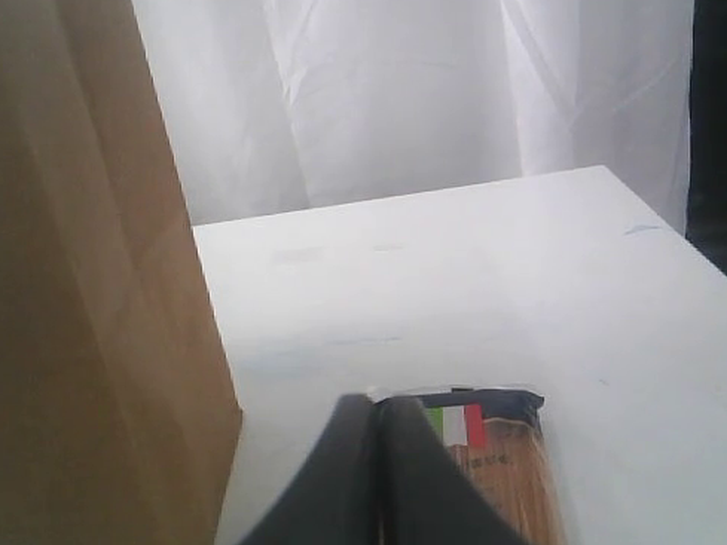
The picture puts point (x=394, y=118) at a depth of 784 mm.
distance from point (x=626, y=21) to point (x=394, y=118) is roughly 249 mm
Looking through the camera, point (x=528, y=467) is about 348 mm away.
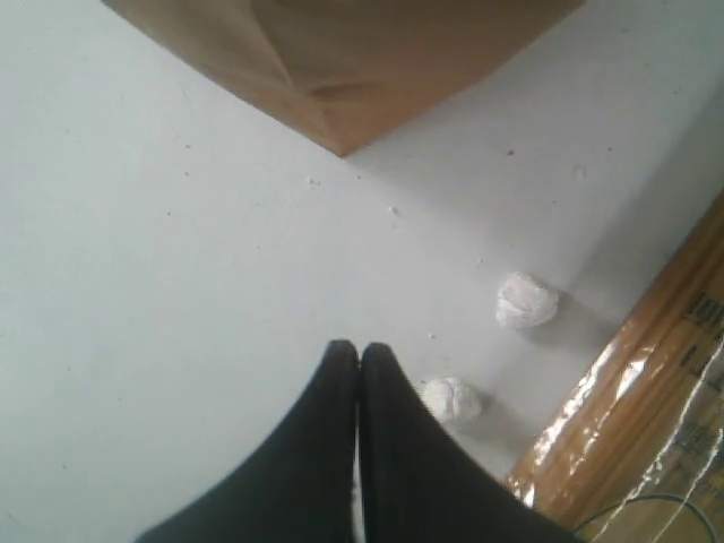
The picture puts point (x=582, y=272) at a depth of 200 mm.
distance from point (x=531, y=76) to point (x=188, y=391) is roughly 173 mm
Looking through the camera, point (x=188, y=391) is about 216 mm away.
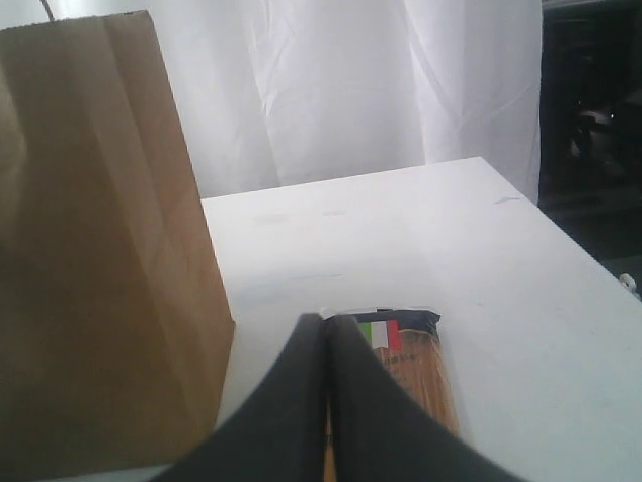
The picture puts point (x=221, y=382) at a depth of 382 mm.
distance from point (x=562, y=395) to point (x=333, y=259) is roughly 260 mm
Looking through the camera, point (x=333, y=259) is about 533 mm away.
